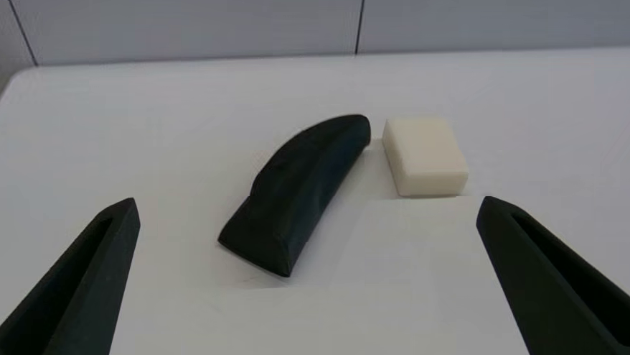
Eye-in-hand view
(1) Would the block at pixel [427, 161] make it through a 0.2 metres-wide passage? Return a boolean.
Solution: true
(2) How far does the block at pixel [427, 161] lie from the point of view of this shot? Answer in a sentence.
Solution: Along the camera's viewing axis, the block at pixel [427, 161] is 40.8 centimetres out.
